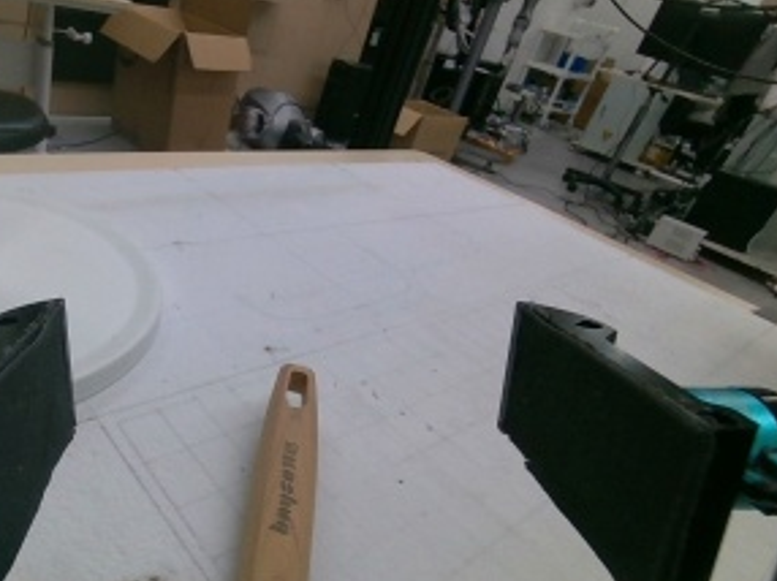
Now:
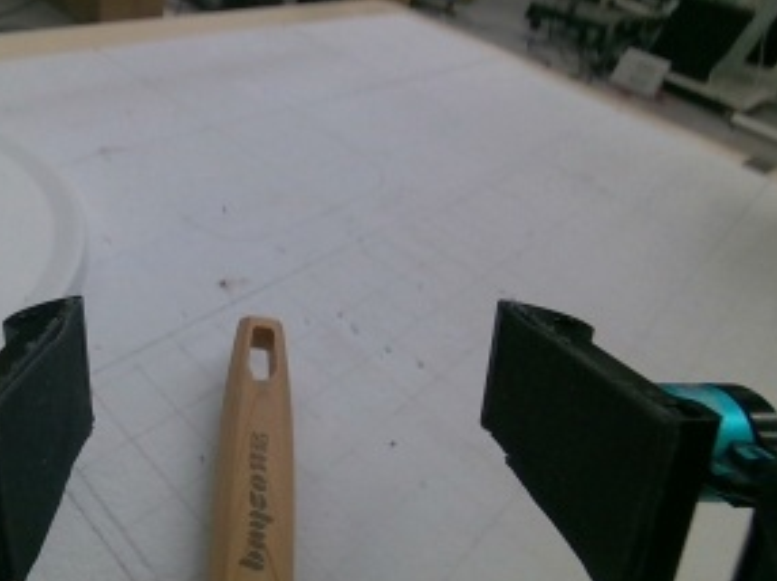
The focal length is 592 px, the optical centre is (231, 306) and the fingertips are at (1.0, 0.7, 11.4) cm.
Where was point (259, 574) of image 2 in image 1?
[284, 537]
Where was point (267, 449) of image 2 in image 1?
[297, 454]
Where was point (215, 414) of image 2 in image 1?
[255, 438]
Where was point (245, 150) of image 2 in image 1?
[293, 254]
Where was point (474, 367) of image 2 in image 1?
[476, 436]
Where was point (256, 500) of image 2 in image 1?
[285, 487]
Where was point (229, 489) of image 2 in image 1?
[264, 481]
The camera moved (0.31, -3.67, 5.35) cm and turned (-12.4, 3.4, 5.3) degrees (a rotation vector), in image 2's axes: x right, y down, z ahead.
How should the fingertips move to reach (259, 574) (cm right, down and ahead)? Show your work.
Match in image 1: (284, 537)
Lens distortion: small
Corrected for the turn = (284, 537) rotated by (12.4, -3.4, -5.3) degrees = (261, 395)
Disparity in y = 395 - 574 = -179 px
Pixels from centre = 395 - 306 = 89 px
Depth = (focal length * move down - pixels from centre * move ahead) / disparity = (592 * (-3.67) - 89 * 5.35) / (-179) = (-2172.64 - 476.15) / (-179) = -2648.79 / (-179) = 14.8 cm
Right of the camera = (x - centre x) * depth / focal length = (259 - 231) * 14.8 / 592 = 0.7 cm
Down from the camera = (y - centre y) * depth / focal length = (574 - 306) * 14.8 / 592 = 6.7 cm
From the fingertips = (right, down, depth) - fingertips = (0.7, 6.7, 14.8) - (1.0, 0.7, 11.4) = (-0.3, 6.0, 3.4) cm
Would the fingertips close on that exact spot? no
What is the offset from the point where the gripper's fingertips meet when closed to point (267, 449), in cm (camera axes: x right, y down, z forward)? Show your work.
Match in image 1: (297, 454)
Lens distortion: small
Corrected for the turn = (297, 454) rotated by (12.4, -3.4, -5.3) degrees = (267, 318)
Disparity in y = 318 - 449 = -131 px
Pixels from centre = 318 - 306 = 12 px
Depth = (focal length * move down - pixels from centre * move ahead) / disparity = (592 * (-3.67) - 12 * 5.35) / (-131) = (-2172.64 - 64.2) / (-131) = -2236.84 / (-131) = 17.1 cm
Right of the camera = (x - centre x) * depth / focal length = (267 - 231) * 17.1 / 592 = 1.0 cm
Down from the camera = (y - centre y) * depth / focal length = (449 - 306) * 17.1 / 592 = 4.1 cm
From the fingertips = (right, down, depth) - fingertips = (1.0, 4.1, 17.1) - (1.0, 0.7, 11.4) = (0.0, 3.4, 5.7) cm
Would the fingertips close on that exact spot? no
